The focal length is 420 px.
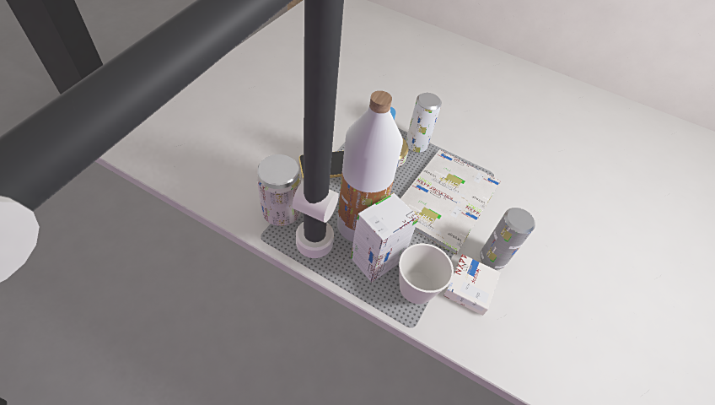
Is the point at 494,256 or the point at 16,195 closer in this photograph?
the point at 16,195

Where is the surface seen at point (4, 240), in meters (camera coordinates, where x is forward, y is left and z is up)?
(0.227, 0.191, -0.020)

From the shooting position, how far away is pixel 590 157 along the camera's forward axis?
1011 millimetres

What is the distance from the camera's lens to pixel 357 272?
2.500 ft

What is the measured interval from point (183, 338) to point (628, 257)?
122.8cm

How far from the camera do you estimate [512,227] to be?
0.694 meters

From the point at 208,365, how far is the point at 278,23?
1.045 m

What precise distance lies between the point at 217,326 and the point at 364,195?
2.973ft

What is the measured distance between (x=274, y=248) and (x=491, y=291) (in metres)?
0.397

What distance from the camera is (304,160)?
1.972 feet

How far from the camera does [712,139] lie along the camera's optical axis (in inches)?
43.20

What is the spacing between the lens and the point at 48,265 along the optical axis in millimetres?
1418

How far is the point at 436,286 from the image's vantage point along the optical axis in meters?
0.742

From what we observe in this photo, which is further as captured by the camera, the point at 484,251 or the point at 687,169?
the point at 687,169

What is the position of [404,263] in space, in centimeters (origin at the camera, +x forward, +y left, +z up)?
(72.9, -8.1, -10.6)

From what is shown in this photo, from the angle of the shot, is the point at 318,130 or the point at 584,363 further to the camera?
the point at 584,363

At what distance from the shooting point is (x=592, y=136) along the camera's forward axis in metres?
1.059
